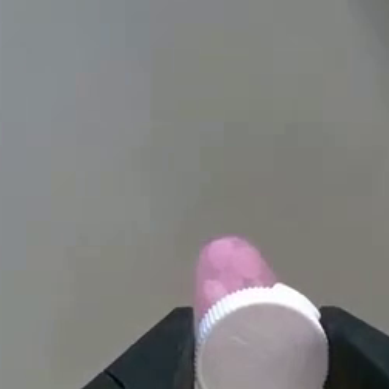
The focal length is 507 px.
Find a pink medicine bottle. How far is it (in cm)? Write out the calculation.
Location: (247, 337)
Edge pixels: (195, 330), (323, 330)
Span in pixels = 323 − 195 = 128 px
Physical span ≈ 2.3 cm
Distance = focal length × physical span / span in pixels = 507 × 2.3 / 128 = 9.1 cm
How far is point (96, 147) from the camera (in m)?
0.205
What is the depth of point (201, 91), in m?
0.207
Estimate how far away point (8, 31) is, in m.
0.206
